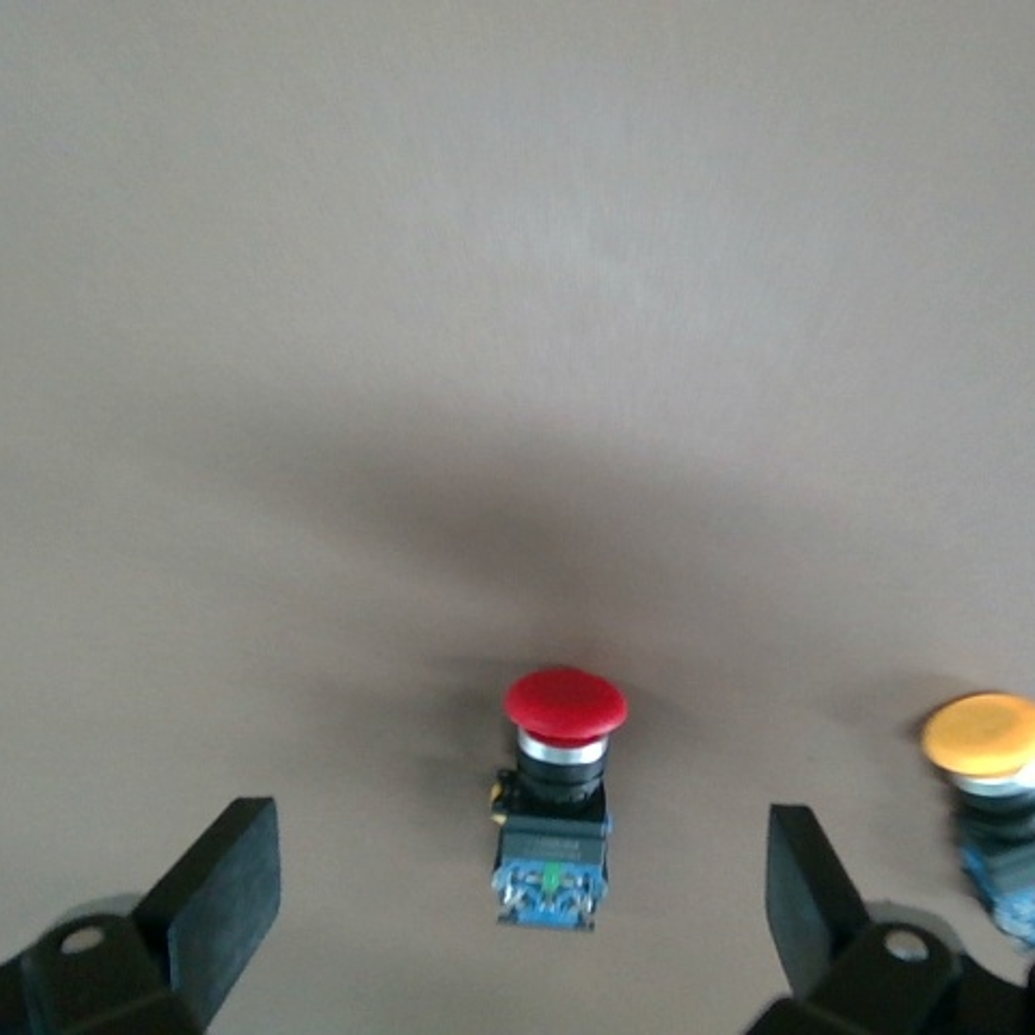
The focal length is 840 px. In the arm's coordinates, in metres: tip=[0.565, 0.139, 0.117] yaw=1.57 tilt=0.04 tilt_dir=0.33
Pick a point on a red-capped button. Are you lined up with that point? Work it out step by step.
Red-capped button: pixel (563, 701)
Going straight down, the gripper lands at: (545, 647)
Error right in the picture ≈ 0.006 m
Error up in the picture ≈ -0.012 m
Picture right, in the arm's axes = (cos(yaw), sin(yaw)) = (cos(1.57), sin(1.57)) = (0.001, 1.000)
Picture up, in the arm's axes = (-sin(yaw), cos(yaw)) = (-1.000, 0.001)
Move = error right · picture right + error up · picture up = 0.006 · (0.001, 1.000) + (-0.012) · (-1.000, 0.001) = (0.012, 0.006) m
Target = tip + move = (0.565, 0.139) + (0.012, 0.006) = (0.577, 0.145) m
Length of the move = √(0.012² + 0.006²) = 0.013 m
Lined up (within 0.02 m)? 0.013 < 0.02, so yes
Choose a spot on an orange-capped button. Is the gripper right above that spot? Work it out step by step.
Orange-capped button: pixel (990, 738)
Going straight down, the gripper lands at: (545, 647)
Error right in the picture ≈ 0.142 m
Error up in the picture ≈ -0.027 m
Picture right, in the arm's axes = (cos(yaw), sin(yaw)) = (cos(1.57), sin(1.57)) = (0.001, 1.000)
Picture up, in the arm's axes = (-sin(yaw), cos(yaw)) = (-1.000, 0.001)
Move = error right · picture right + error up · picture up = 0.142 · (0.001, 1.000) + (-0.027) · (-1.000, 0.001) = (0.027, 0.142) m
Target = tip + move = (0.565, 0.139) + (0.027, 0.142) = (0.592, 0.281) m
Length of the move = √(0.027² + 0.142²) = 0.145 m
Lined up (within 0.02 m)? 0.145 ≥ 0.02, so no
